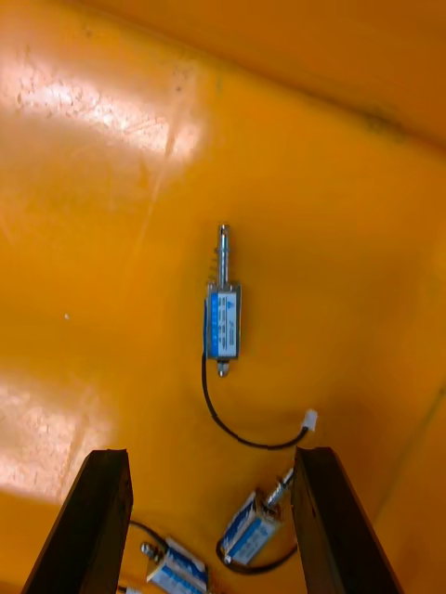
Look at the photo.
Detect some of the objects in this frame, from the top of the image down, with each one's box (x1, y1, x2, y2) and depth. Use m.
metal solenoid: [204, 224, 242, 377], 0.143 m
metal solenoid: [217, 469, 294, 566], 0.161 m
metal solenoid: [141, 538, 211, 594], 0.169 m

